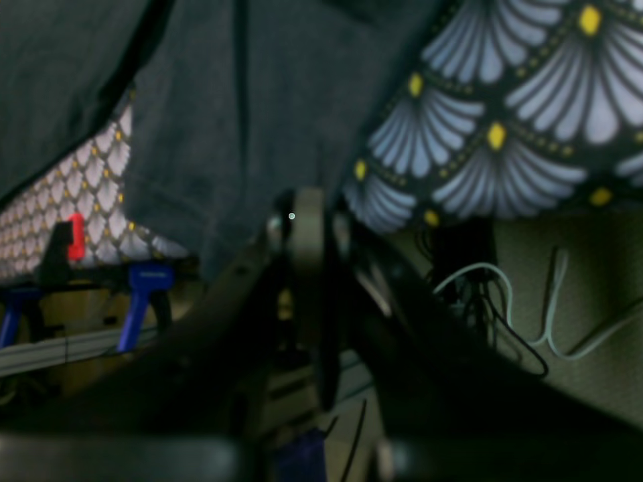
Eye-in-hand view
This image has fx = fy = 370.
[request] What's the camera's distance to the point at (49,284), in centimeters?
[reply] 25.4 cm
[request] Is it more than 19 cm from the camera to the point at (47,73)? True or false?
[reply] true
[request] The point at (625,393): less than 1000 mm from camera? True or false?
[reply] true
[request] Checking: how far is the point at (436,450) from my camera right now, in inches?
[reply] 1.5 in
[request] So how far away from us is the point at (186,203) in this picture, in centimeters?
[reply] 17.0 cm
